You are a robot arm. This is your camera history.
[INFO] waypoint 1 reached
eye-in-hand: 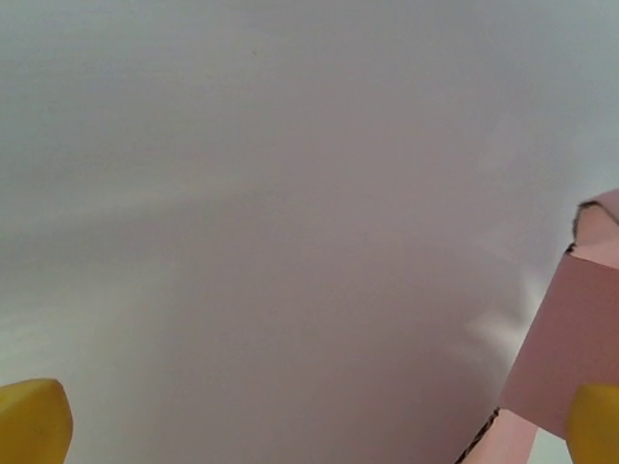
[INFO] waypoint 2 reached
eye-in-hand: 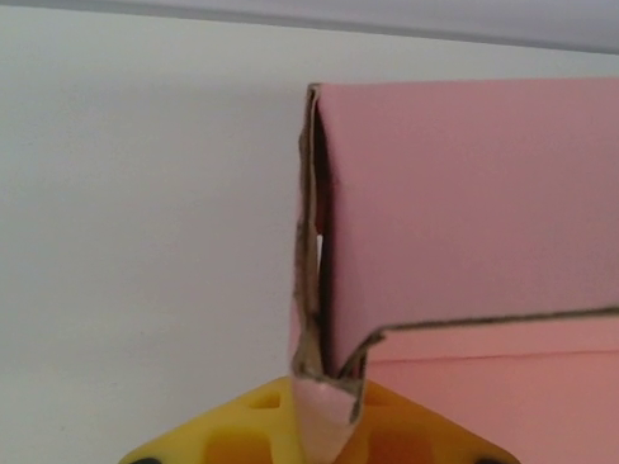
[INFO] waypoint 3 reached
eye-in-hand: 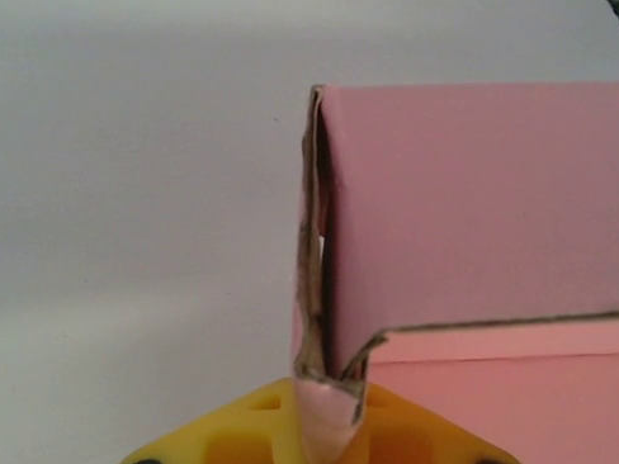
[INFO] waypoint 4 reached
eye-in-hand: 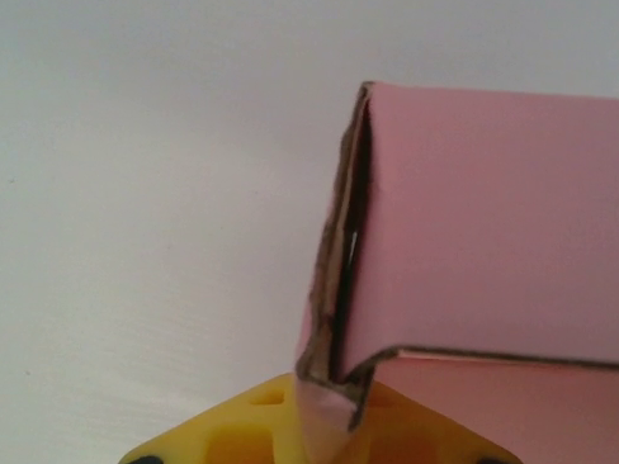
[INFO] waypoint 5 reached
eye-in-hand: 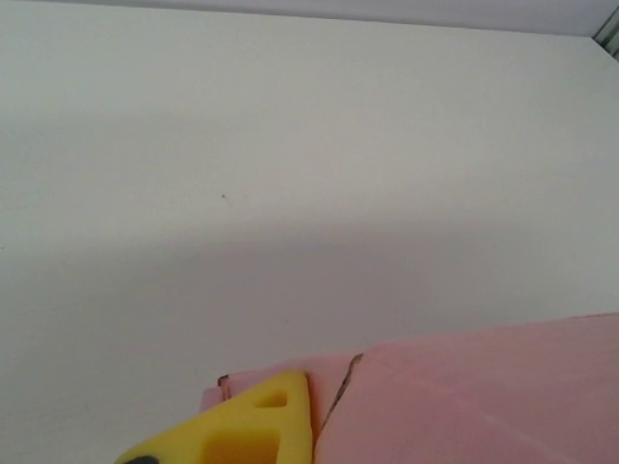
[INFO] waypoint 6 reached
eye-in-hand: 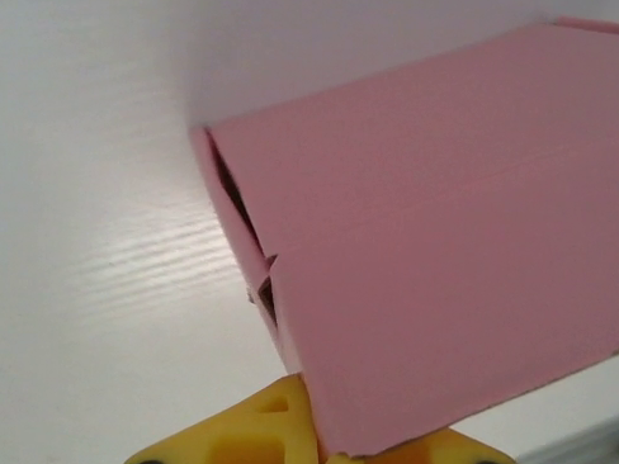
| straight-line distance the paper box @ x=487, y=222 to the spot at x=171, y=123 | 5 inches |
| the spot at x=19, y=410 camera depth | 8 inches |
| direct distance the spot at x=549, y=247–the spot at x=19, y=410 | 8 inches |
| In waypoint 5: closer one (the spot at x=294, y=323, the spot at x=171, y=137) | The spot at x=294, y=323 |
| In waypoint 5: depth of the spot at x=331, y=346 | 9 inches |
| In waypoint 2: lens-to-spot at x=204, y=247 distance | 12 inches |
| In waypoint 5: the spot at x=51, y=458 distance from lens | 7 inches |
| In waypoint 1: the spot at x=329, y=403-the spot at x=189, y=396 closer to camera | The spot at x=189, y=396 |
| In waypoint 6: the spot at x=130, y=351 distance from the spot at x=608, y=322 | 7 inches |
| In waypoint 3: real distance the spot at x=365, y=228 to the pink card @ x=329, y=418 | 1 inch |
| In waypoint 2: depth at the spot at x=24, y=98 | 13 inches |
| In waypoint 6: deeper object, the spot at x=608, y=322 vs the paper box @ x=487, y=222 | The paper box @ x=487, y=222 |
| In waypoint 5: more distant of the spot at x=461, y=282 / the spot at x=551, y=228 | The spot at x=551, y=228 |
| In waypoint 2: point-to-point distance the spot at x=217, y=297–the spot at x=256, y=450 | 9 inches |
